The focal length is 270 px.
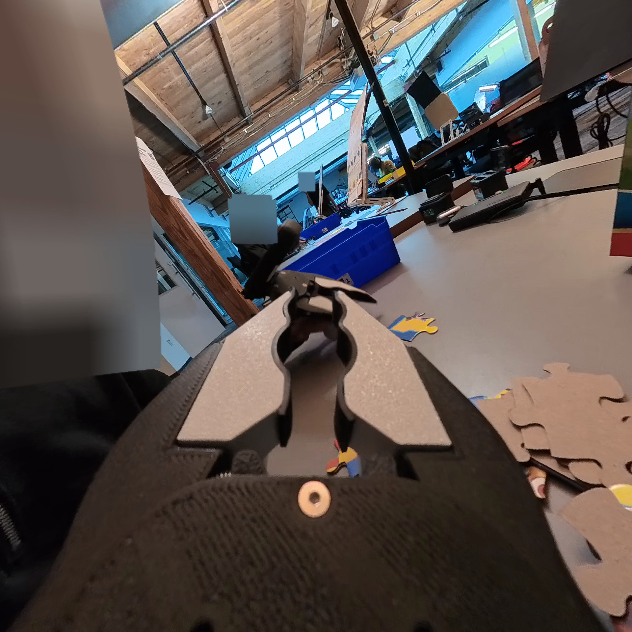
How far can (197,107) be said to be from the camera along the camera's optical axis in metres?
4.59

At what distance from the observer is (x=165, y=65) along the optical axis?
11.385ft

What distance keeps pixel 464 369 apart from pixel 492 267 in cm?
19.3

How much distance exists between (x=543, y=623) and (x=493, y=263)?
396 millimetres

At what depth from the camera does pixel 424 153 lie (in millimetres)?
4430

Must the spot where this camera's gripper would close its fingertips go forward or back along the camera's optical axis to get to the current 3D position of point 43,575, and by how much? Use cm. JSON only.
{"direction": "forward", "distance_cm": 4.7}

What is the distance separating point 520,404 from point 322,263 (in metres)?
0.42

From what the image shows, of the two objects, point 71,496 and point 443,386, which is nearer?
point 443,386

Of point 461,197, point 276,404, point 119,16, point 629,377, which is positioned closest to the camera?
point 276,404

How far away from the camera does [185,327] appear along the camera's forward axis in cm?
453.7

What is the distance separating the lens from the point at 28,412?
9.43 inches

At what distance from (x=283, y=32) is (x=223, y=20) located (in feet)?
4.40

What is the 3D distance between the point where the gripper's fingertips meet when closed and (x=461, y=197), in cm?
79.2

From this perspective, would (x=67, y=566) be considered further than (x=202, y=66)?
No

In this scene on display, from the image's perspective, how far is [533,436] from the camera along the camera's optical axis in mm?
149

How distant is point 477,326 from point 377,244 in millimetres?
320

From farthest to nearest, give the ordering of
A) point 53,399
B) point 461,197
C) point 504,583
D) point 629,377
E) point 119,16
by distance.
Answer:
point 119,16 > point 461,197 > point 53,399 > point 629,377 > point 504,583

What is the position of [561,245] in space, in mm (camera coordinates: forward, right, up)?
(307, 285, 82)

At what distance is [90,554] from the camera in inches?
1.81

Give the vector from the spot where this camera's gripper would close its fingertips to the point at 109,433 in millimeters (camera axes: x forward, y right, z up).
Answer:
(148, -234, -147)

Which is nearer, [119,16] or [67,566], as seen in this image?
[67,566]

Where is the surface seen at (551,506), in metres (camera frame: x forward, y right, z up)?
(0.130, 0.116, -0.094)

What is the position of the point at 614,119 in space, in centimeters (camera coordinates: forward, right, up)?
(221.1, 248.8, 164.0)

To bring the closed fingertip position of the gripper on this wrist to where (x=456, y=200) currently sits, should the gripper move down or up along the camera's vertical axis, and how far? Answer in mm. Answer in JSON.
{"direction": "up", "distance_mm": 318}

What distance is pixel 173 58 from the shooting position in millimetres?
3437

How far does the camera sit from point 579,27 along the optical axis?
26.9cm

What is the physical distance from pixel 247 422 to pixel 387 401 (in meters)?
0.04
